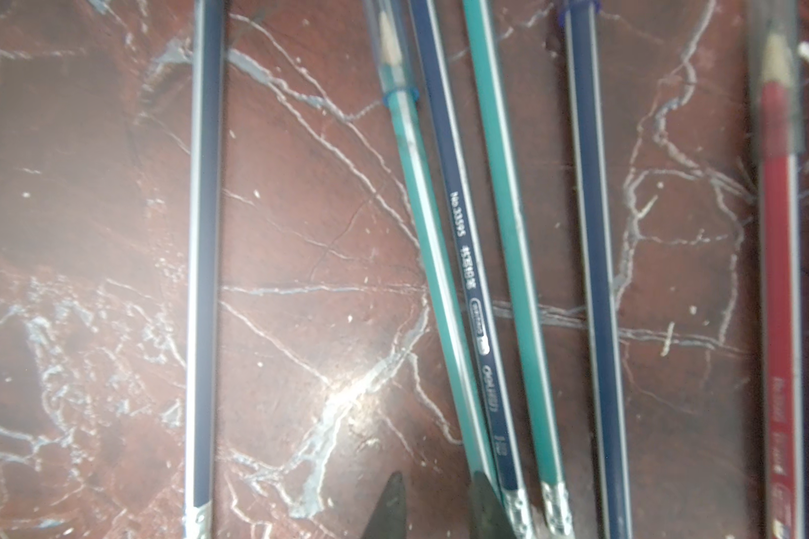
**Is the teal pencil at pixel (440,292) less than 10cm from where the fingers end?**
Yes

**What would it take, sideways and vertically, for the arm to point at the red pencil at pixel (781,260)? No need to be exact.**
9cm to the right, 6cm up

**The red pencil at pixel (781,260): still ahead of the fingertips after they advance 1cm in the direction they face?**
Yes

